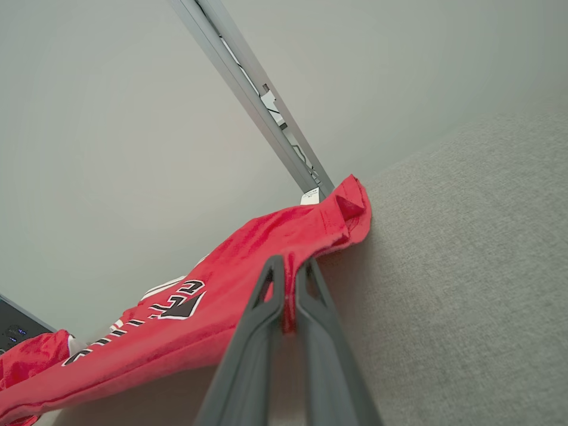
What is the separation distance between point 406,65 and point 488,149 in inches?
13.20

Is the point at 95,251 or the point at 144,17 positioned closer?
the point at 144,17

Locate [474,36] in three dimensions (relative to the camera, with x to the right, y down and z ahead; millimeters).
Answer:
(322, -299, 489)

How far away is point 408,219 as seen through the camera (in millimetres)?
243

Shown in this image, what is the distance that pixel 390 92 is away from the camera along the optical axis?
0.55m

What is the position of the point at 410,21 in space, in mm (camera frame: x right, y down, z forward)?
(211, -320, 485)

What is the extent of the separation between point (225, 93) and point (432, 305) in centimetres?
52.0

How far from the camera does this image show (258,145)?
60.9 cm

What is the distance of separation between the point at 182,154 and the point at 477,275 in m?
0.58

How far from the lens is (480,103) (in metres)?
0.55

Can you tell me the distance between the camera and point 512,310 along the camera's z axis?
0.14 m

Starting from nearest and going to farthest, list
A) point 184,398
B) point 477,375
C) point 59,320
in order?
point 477,375, point 184,398, point 59,320

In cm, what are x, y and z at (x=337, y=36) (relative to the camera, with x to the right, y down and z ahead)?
(9.2, -30.5, 50.5)

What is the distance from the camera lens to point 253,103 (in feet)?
1.87

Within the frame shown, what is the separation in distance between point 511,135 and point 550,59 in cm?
40.6

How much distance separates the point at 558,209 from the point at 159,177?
0.66 m

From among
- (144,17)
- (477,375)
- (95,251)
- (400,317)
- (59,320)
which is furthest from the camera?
(59,320)

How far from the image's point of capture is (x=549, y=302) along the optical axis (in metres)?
0.14

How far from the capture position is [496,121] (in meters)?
0.30

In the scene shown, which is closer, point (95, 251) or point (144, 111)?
point (144, 111)

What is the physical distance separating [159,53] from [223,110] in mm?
147

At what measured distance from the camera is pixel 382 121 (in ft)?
1.89

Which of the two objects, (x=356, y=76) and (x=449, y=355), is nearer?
(x=449, y=355)
